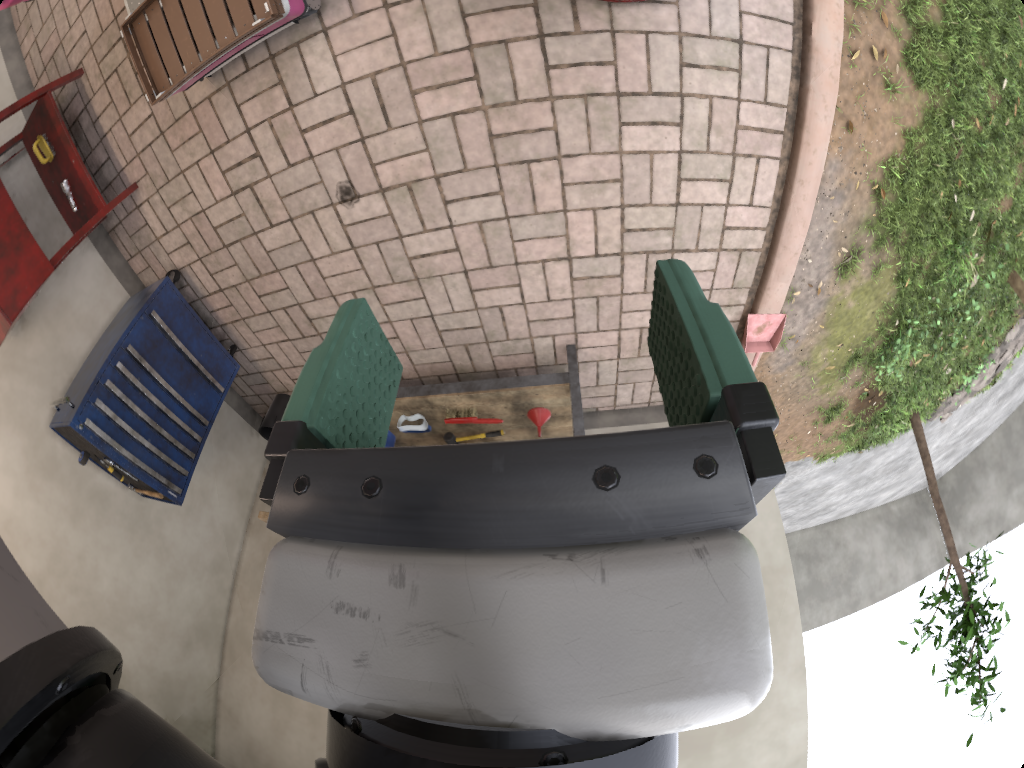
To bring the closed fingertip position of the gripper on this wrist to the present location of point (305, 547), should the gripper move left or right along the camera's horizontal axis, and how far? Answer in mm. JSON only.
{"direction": "left", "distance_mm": 40}

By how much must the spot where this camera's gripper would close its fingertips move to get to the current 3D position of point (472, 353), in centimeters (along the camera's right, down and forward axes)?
(-19.3, -12.7, 173.8)

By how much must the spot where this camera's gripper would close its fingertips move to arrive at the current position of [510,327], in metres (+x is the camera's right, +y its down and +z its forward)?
(-0.007, -0.233, 1.597)

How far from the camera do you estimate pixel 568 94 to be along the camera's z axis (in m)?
0.93

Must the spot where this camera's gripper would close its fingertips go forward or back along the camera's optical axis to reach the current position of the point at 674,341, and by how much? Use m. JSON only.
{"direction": "back", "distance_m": 0.029}

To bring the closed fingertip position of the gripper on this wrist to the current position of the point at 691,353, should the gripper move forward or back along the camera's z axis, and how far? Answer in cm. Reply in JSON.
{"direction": "back", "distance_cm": 4.3}

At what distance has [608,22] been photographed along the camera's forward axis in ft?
2.38

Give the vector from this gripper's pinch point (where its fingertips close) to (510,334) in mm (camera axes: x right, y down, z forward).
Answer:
(-7, -206, 1632)

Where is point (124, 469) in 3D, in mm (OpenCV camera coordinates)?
(-1663, 367, 1016)

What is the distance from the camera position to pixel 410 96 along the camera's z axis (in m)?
0.93

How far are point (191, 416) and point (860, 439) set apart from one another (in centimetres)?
512.0

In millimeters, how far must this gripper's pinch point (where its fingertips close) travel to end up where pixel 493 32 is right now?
1173

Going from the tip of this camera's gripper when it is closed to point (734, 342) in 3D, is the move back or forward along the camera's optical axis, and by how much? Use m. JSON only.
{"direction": "back", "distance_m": 0.047}

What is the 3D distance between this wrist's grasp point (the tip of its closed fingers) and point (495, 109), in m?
1.18

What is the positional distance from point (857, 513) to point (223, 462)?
9441mm

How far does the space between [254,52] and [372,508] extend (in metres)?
1.51

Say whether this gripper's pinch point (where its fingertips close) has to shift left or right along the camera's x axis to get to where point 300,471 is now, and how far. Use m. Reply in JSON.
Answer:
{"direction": "left", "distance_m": 0.046}

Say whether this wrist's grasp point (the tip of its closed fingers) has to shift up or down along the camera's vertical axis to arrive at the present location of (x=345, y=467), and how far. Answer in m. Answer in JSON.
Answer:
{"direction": "down", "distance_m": 0.040}

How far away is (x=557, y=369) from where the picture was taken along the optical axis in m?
1.95

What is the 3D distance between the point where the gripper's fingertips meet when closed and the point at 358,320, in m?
0.05
